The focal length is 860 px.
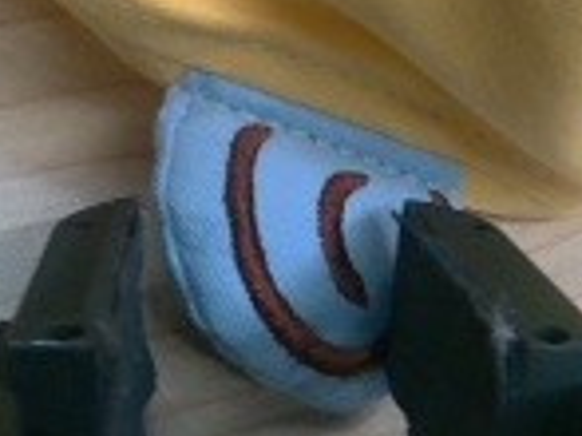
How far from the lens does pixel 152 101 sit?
0.412 ft

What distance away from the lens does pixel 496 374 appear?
0.251 ft

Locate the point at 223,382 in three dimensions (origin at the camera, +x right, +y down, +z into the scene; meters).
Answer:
(-0.010, 0.023, 0.117)

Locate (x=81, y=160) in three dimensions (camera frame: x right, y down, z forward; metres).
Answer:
(-0.030, -0.008, 0.118)

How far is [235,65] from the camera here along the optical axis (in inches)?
4.67

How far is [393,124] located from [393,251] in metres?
0.026

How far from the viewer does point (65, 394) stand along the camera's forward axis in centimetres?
7.1

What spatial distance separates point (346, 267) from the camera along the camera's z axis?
4.06 inches

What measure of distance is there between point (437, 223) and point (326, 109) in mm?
34

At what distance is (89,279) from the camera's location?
0.079 m

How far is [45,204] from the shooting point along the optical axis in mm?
114

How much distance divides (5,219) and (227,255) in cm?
3.0

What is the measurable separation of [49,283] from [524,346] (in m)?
0.043

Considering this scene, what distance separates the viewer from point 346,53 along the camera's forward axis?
0.118 meters

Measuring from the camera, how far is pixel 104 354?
7.2cm

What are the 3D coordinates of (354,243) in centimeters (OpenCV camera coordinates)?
(0.7, 0.3, 10.6)

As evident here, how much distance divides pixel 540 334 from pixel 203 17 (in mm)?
60
